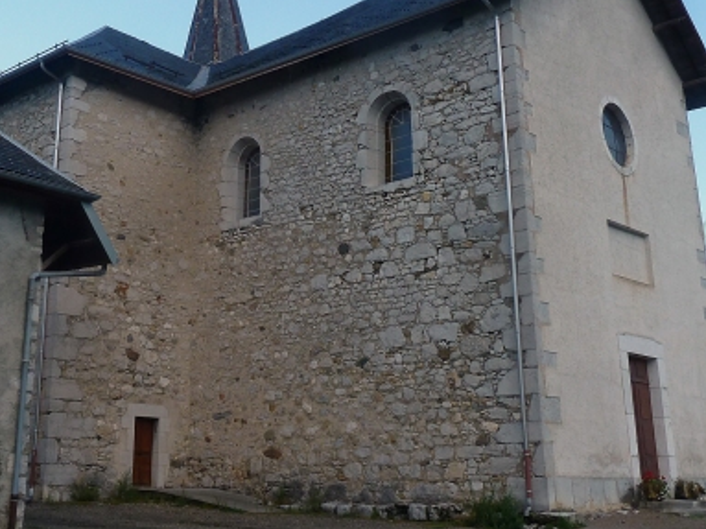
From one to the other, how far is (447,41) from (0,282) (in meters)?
7.14

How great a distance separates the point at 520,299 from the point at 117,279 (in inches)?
243

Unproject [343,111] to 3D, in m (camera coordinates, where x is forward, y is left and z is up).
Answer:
(14.42, 0.13, 2.27)

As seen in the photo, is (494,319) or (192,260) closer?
(494,319)

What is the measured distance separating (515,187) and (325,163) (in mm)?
3300

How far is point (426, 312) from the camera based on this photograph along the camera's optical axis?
1278 cm

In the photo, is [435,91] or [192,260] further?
[192,260]

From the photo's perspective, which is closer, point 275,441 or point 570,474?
point 570,474

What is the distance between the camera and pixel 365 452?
517 inches

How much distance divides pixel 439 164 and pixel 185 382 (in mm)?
5555

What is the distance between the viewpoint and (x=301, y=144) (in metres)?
14.9

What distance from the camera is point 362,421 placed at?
13.2 metres

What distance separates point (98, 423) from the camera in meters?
14.1

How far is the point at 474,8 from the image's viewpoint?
13126 millimetres

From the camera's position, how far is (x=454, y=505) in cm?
1210

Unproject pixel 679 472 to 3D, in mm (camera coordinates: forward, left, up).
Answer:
(14152, -4352, -2776)

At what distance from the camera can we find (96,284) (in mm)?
14325

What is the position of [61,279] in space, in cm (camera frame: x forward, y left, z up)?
(1358, 414, -23)

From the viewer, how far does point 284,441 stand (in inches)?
557

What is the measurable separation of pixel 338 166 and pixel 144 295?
12.1ft

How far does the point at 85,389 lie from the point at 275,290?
3148 millimetres
